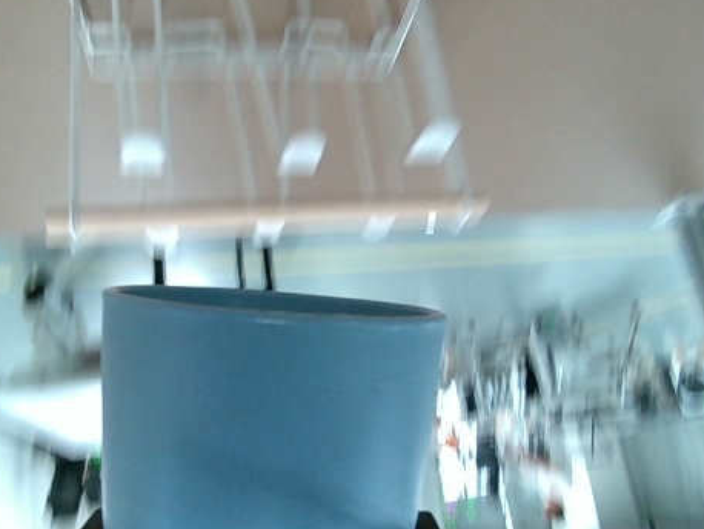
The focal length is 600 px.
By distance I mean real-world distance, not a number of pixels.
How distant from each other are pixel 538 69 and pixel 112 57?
0.35 metres

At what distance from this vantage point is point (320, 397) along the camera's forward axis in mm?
106

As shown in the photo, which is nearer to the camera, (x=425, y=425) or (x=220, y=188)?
(x=425, y=425)

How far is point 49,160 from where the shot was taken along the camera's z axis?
0.54 m

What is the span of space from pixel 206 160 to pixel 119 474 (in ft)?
1.64

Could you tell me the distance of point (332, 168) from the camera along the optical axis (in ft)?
2.11

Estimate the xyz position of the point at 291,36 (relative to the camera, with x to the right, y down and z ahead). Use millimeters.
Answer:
(-45, -165, 442)

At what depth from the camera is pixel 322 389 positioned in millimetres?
106

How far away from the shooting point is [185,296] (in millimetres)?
148

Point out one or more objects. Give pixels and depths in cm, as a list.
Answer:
- rack [251, 39]: 43.8 cm
- light-blue cup [274, 468]: 10.6 cm

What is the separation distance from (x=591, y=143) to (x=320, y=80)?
1.149ft

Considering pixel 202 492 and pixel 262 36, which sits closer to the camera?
pixel 202 492

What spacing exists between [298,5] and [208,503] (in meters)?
0.38

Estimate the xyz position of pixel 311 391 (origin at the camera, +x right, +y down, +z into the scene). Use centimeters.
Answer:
(-0.7, 2.3, 10.6)

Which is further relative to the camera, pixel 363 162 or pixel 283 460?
pixel 363 162

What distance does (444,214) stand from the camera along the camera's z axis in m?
0.36

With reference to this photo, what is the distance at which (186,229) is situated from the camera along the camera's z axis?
0.34m

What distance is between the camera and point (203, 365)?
4.12 inches
